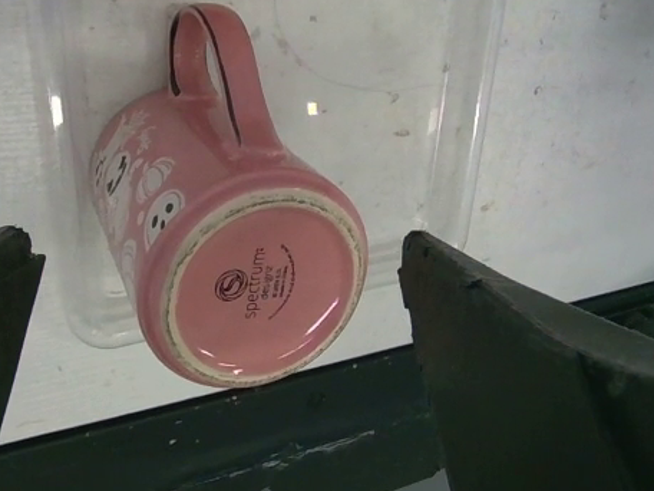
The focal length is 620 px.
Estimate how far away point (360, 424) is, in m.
0.438
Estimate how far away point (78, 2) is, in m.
0.268
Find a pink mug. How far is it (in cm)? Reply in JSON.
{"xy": [233, 228], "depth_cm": 20.0}
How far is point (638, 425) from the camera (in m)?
0.060
